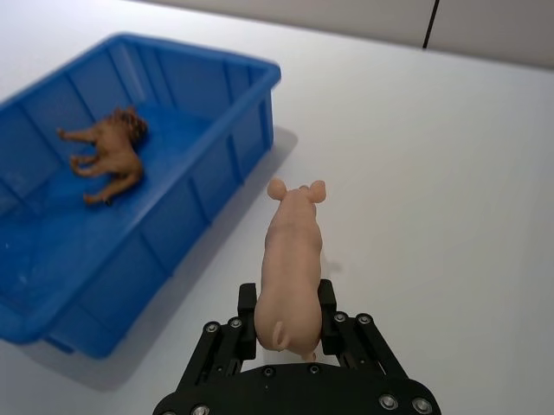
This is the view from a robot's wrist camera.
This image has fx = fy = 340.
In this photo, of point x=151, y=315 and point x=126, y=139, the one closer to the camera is point x=151, y=315.
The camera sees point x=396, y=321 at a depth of 20 cm.
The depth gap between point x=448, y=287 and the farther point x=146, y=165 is 9 cm.
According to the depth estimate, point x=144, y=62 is 32 cm from the camera.
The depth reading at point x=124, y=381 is 19 cm.
